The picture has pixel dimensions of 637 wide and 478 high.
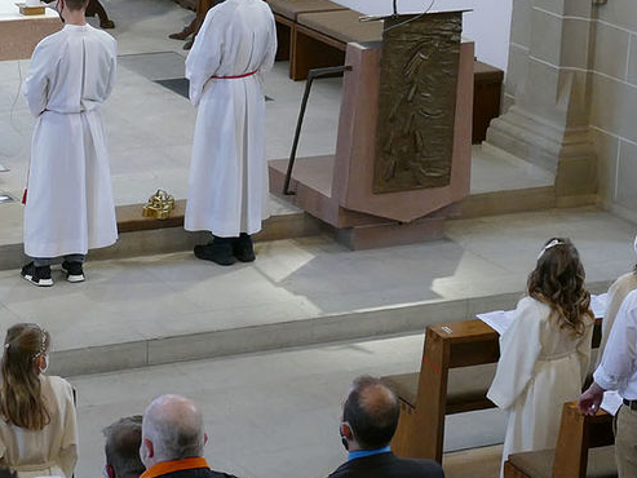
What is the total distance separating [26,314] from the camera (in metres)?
8.91

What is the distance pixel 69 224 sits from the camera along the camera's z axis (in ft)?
29.9

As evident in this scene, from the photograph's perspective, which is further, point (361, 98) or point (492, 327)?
point (361, 98)

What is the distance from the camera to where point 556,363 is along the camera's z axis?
7167 mm

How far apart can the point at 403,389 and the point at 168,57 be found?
5.80m

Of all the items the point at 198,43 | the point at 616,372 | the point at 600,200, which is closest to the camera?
the point at 616,372

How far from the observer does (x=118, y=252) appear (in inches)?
382

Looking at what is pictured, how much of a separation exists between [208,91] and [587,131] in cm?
255

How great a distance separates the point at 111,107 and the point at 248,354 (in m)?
3.22

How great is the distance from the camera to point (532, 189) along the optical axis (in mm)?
10804

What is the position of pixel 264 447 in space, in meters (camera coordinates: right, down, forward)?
(-0.23, 0.87, 8.06)

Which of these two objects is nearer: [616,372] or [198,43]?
[616,372]

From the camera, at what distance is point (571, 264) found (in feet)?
22.5

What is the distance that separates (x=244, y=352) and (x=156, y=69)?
4.14 metres

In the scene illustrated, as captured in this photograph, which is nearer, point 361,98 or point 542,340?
point 542,340

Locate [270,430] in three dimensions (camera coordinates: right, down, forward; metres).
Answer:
(-0.21, 0.82, 8.23)

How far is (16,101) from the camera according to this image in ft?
39.3

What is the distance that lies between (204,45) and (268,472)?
2.33 m

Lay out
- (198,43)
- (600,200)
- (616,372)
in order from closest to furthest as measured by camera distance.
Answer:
(616,372) < (198,43) < (600,200)

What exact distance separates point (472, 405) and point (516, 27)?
160 inches

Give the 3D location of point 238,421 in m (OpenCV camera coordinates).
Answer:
(-0.35, 0.79, 8.30)

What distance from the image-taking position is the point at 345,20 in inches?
482

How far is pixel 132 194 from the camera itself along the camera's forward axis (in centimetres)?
1022
